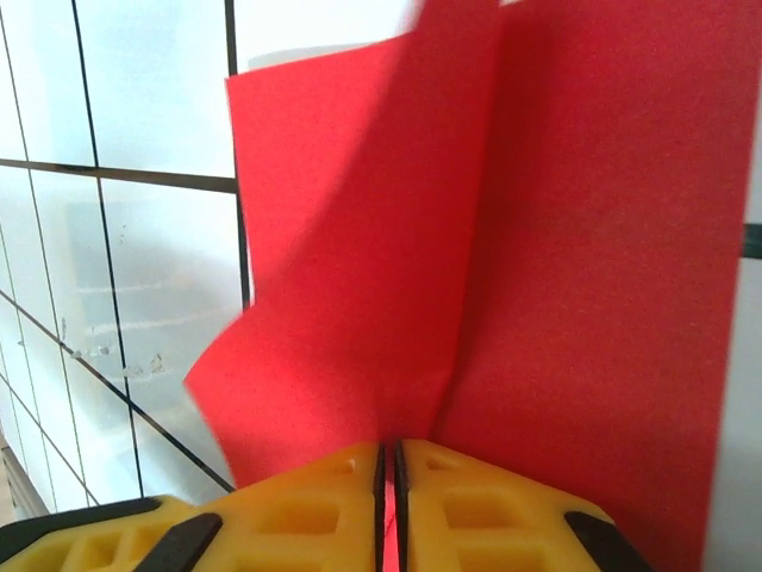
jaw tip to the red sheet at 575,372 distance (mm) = 42
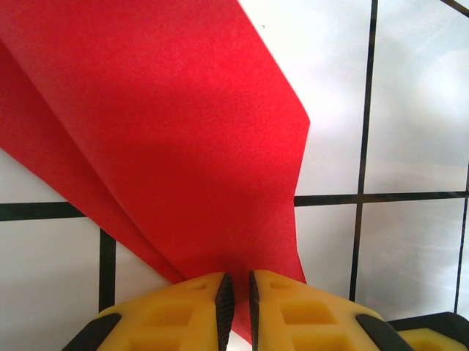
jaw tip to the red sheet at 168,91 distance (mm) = 62
